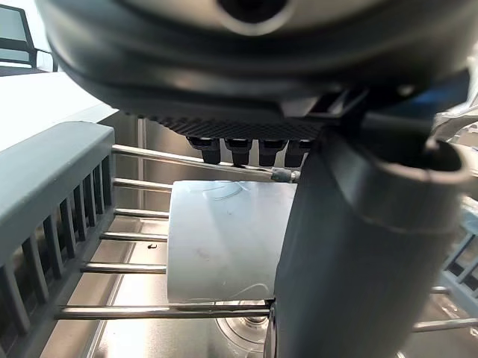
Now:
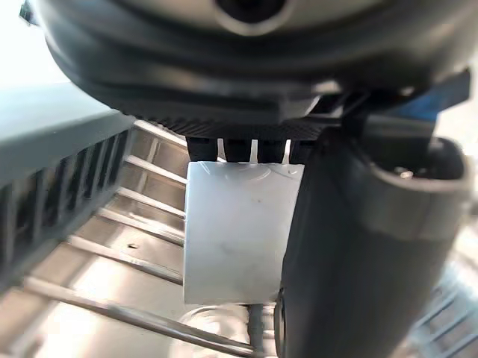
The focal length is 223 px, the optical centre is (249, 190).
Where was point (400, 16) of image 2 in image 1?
on the gripper
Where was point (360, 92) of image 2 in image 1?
on the gripper
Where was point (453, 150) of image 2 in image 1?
on the gripper
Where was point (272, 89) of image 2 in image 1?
on the gripper
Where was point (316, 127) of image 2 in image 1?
on the gripper
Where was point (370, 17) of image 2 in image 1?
on the gripper
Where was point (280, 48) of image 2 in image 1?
on the gripper
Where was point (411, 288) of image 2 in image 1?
on the gripper
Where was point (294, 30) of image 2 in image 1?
on the gripper
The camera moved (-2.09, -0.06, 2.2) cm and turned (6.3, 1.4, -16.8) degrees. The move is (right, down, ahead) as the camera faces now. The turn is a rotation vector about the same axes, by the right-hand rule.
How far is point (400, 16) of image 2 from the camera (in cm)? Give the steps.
In image 1: it moves with the camera, so can't triangulate
Depth ≈ 3.7 cm
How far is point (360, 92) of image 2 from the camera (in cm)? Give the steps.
In image 1: it moves with the camera, so can't triangulate
Depth ≈ 4.6 cm
